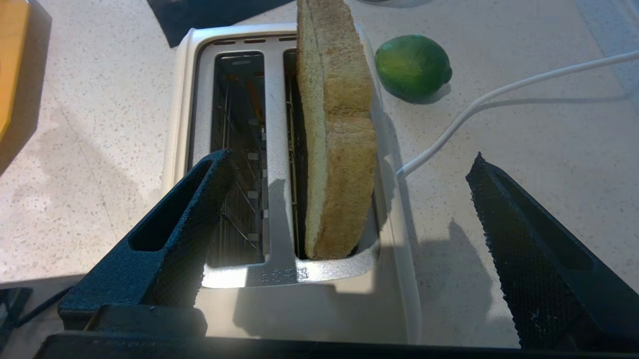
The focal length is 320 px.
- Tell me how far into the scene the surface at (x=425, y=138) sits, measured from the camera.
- 370 mm
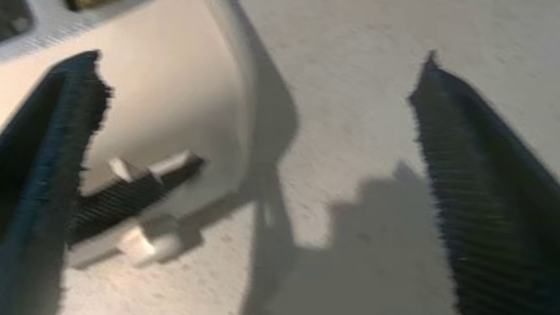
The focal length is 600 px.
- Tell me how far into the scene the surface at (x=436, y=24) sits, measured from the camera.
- 428 mm
